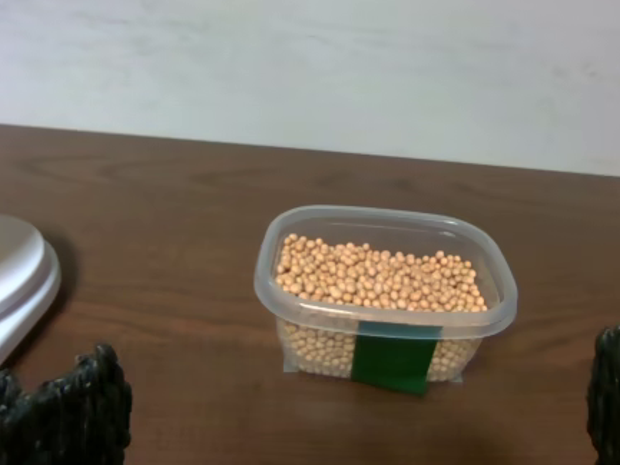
How much farther away does pixel 258,132 sit than pixel 69,195?
(A) 12.3 cm (B) 4.3 cm (C) 7.3 cm
(A) 12.3 cm

how far between pixel 450,29 and the pale wall at pixel 322,56
(A) 60.9 cm (B) 121.2 cm (C) 15.3 cm (D) 30.5 cm
(C) 15.3 cm

How far back from the lens is pixel 523,7?
(A) 23.8 cm (B) 51.1 cm
(B) 51.1 cm

What is the distance between the camera and the pale wall at pixel 322,56?
(A) 37.1 cm (B) 55.4 cm
(B) 55.4 cm

What's the z-distance of pixel 277,99 from the camera?
(A) 7.0 cm (B) 28.9 cm (C) 58.4 cm (D) 14.3 cm
(C) 58.4 cm

pixel 450,29 further than 80 cm from cam
(A) No (B) Yes
(A) No

